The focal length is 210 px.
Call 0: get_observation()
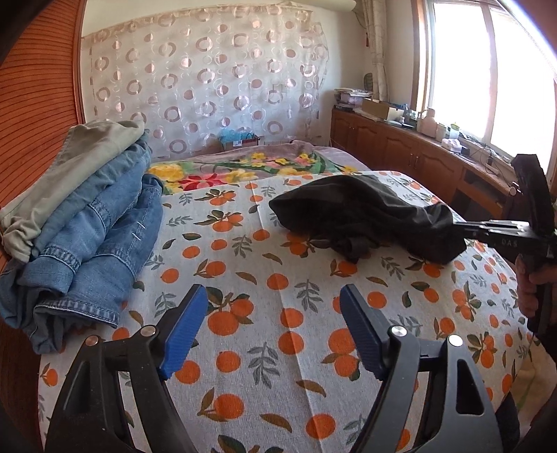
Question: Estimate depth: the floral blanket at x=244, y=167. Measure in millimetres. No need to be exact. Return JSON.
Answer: {"value_mm": 1080}

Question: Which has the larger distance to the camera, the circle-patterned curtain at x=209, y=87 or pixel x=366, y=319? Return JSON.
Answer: {"value": "circle-patterned curtain at x=209, y=87"}

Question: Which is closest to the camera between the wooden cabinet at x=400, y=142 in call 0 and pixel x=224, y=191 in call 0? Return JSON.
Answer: {"value": "pixel x=224, y=191 in call 0"}

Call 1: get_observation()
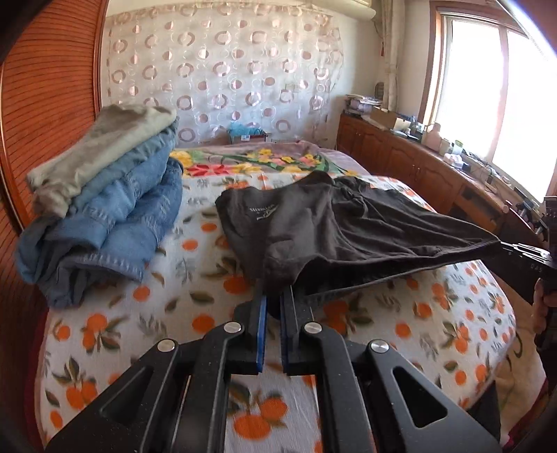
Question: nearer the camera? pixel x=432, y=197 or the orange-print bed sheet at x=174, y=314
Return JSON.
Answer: {"value": "orange-print bed sheet at x=174, y=314"}

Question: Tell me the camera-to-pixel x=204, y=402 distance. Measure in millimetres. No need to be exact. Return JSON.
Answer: {"value_mm": 42}

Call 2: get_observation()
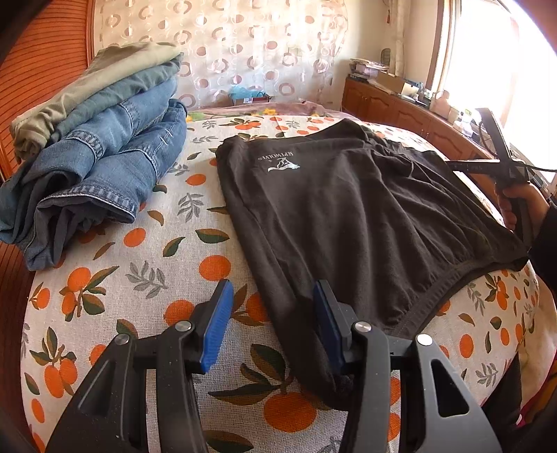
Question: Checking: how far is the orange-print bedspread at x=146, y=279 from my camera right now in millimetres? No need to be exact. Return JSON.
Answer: {"value_mm": 128}

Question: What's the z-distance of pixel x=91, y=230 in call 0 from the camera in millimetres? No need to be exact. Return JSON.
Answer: {"value_mm": 152}

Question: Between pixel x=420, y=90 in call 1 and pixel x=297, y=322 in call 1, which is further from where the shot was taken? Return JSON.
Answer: {"value": "pixel x=420, y=90 in call 1"}

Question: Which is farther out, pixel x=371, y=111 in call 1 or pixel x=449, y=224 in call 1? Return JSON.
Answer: {"value": "pixel x=371, y=111 in call 1"}

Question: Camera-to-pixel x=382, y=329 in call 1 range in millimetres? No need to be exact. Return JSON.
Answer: {"value_mm": 184}

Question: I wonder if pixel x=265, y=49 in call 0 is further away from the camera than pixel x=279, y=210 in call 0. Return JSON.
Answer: {"value": true}

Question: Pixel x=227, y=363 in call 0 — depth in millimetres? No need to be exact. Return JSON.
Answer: {"value_mm": 143}

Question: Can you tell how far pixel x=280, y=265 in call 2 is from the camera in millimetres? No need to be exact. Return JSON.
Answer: {"value_mm": 138}

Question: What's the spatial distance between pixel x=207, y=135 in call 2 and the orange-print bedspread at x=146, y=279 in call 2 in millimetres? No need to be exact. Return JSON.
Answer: {"value_mm": 230}

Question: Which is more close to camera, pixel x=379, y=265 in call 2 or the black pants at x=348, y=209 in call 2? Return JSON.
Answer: {"value": "pixel x=379, y=265 in call 2"}

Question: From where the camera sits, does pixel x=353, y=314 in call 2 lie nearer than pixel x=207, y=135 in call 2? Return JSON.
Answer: {"value": true}

